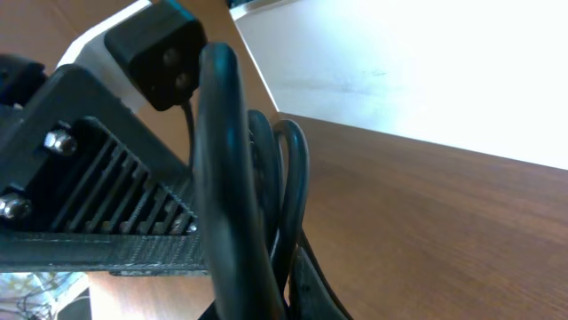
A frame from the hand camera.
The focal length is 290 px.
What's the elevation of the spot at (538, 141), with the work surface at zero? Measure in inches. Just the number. 1.9
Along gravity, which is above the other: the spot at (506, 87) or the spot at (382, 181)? spot at (506, 87)
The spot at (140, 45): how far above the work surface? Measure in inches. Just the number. 17.7
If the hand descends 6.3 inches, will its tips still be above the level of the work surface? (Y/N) Y
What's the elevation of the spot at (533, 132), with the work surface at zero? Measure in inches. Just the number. 2.5
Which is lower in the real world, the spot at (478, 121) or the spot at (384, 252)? spot at (384, 252)
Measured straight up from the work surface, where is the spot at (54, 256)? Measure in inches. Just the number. 16.5
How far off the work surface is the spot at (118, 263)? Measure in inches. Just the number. 16.1
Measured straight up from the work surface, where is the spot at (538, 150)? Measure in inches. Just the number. 1.1
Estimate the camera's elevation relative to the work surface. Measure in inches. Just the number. 17.9
